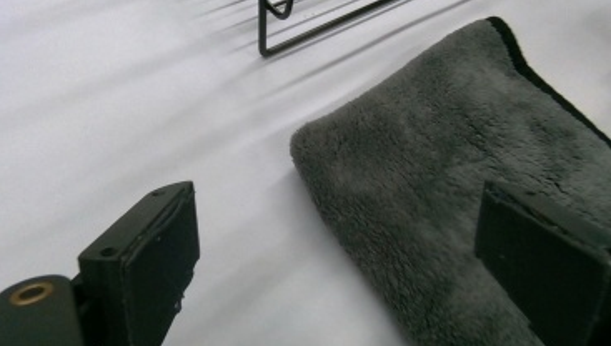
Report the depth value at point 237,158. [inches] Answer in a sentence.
The distance from the camera to point 237,158 is 6.9 inches.
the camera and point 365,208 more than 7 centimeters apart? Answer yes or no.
Yes
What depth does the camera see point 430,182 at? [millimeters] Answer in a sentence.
Measured from the camera, point 430,182 is 159 millimeters away.
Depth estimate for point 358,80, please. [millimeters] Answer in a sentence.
Point 358,80 is at a depth of 213 millimeters.
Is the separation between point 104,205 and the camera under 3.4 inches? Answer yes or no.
No
